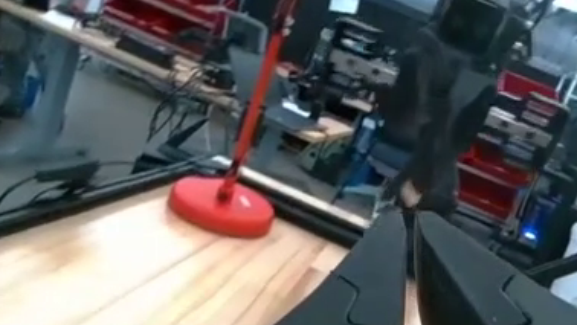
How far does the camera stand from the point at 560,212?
338.2 centimetres

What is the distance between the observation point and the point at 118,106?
4006 mm

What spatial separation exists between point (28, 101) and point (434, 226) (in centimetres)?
350.6

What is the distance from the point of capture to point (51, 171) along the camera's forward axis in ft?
1.842

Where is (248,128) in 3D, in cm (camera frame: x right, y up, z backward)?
(-5.1, 4.5, -67.5)

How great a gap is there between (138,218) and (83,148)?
2.547 meters

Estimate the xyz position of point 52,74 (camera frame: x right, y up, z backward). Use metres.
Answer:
(-1.247, 0.479, -2.866)

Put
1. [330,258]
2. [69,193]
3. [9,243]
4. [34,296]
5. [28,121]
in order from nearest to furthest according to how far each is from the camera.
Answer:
1. [34,296]
2. [9,243]
3. [69,193]
4. [330,258]
5. [28,121]

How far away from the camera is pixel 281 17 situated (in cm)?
61.5

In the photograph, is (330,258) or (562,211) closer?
(330,258)

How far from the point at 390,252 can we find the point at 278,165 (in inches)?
109.06

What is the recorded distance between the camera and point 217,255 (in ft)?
1.987

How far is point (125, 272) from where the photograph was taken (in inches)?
20.16

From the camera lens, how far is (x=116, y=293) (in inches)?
18.66

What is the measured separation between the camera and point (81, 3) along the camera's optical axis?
266.8cm

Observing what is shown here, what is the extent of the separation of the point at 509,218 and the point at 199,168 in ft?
10.093

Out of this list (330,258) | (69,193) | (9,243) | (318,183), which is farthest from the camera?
(318,183)

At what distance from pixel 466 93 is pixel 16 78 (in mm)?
3214

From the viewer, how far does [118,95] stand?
4.288 metres

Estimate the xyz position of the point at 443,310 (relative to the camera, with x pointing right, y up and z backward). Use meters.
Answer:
(0.026, -0.025, -0.080)

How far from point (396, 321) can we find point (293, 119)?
219.6 cm

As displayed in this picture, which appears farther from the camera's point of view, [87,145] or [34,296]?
[87,145]
